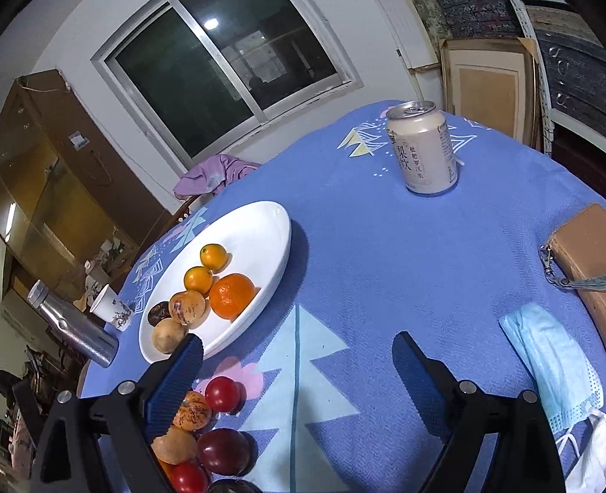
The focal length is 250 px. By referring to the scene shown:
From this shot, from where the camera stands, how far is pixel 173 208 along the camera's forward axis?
4.782 ft

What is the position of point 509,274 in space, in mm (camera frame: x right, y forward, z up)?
(151, 137, -17)

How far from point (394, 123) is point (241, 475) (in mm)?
330

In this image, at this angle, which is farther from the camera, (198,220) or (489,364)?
(198,220)

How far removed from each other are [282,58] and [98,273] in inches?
62.56

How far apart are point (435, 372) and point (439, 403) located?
0.041 feet

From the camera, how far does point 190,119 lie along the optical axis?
1.294m

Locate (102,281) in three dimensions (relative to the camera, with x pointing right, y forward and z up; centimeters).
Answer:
(-114.0, 108.7, -17.3)

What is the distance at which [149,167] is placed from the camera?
1271mm

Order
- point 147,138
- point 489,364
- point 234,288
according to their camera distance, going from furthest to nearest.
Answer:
point 147,138
point 234,288
point 489,364

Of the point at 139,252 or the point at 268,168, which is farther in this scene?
the point at 139,252

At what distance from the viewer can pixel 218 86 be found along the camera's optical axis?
46.81 inches

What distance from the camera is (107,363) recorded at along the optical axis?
1.109 feet

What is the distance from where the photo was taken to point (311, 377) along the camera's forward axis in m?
0.168

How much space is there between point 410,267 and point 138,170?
5.285ft

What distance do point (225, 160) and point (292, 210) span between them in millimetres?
857

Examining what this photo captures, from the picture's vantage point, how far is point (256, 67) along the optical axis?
44.94 inches

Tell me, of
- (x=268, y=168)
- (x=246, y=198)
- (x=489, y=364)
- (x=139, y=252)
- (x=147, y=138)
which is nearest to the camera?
(x=489, y=364)

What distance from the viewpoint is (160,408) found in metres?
0.060

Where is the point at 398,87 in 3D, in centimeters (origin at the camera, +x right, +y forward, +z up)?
(53.3, 112.8, 89.8)

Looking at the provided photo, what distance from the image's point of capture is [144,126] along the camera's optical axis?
115.9cm

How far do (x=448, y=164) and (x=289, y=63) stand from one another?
4.452 ft

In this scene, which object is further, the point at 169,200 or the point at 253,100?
the point at 169,200
